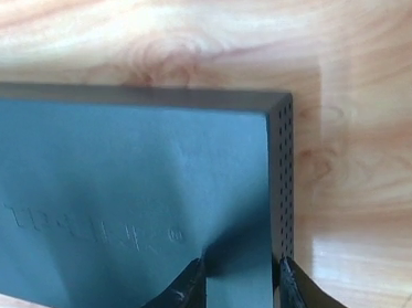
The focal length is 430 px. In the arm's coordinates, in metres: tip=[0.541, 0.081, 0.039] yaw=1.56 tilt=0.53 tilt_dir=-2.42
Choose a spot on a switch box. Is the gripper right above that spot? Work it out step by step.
Switch box: at (108, 186)
Spot straight below the gripper: (243, 264)
Gap right in the picture ~ -0.048 m
Gap up in the picture ~ 0.024 m
Picture right, in the arm's axes = (cos(yaw), sin(yaw)) = (cos(1.56), sin(1.56)) = (0.011, 1.000)
Picture up, in the arm's axes = (-sin(yaw), cos(yaw)) = (-1.000, 0.011)
Move = gap right * picture right + gap up * picture up = -0.048 * (0.011, 1.000) + 0.024 * (-1.000, 0.011) = (-0.025, -0.048) m
Target = tip + move = (0.541, 0.081) + (-0.025, -0.048) = (0.516, 0.033) m
Distance to move = sqrt((-0.025)**2 + (-0.048)**2) = 0.054 m
Lined up (within 0.02 m)? 0.054 >= 0.02, so no
